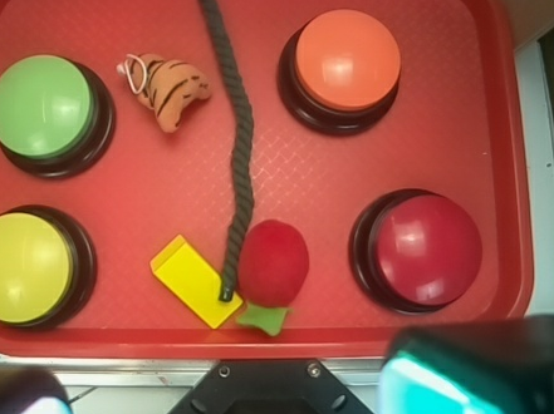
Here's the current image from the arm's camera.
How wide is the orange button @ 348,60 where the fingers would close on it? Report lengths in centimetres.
approx. 7.1 centimetres

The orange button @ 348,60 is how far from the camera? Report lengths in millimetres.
approx. 269 millimetres

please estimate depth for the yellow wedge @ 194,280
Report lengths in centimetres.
approx. 28.2 centimetres

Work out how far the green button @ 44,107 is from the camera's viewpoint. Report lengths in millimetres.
approx. 265 millimetres

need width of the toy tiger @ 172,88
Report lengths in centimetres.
approx. 5.0 centimetres

